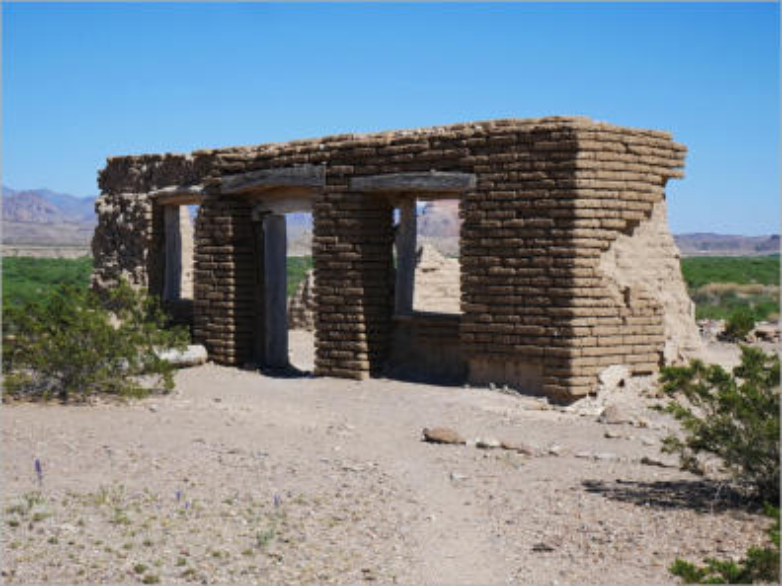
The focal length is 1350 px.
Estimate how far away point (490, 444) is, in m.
11.673
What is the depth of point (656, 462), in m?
10.807
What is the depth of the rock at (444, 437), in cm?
1209.9
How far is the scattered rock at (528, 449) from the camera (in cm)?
1147.4
